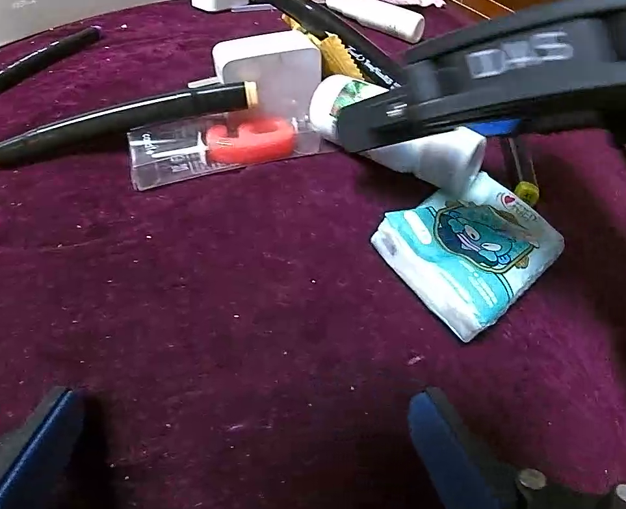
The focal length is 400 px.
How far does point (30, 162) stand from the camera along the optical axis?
16.7 cm

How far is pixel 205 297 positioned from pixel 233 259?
0.019 metres

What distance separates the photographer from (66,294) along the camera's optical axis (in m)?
0.124

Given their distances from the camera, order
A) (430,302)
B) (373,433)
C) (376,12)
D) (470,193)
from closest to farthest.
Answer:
(373,433), (430,302), (470,193), (376,12)

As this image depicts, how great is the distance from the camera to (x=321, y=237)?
0.157 meters

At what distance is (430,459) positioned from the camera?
9.5cm

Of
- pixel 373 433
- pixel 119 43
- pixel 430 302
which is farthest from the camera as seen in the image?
pixel 119 43

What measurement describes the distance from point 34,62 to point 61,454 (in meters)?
0.299

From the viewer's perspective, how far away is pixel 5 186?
0.155 m

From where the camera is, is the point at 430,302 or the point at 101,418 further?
the point at 430,302

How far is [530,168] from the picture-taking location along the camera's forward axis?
0.197m

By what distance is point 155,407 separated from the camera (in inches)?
4.14

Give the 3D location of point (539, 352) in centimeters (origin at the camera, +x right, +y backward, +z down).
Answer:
(9.1, -13.7, 3.6)

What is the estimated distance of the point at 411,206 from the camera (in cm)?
17.6

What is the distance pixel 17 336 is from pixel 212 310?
7.2 centimetres

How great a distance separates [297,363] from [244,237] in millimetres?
54

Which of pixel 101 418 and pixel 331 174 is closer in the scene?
pixel 101 418

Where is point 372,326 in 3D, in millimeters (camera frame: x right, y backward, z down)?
(21, -134, 24)

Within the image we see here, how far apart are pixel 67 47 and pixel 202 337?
0.942ft

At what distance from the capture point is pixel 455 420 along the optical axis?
0.302 feet

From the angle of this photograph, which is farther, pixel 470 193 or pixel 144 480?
pixel 470 193

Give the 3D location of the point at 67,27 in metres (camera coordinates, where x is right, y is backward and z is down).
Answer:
(-0.230, -0.297, -0.236)

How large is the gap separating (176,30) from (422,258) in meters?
0.295
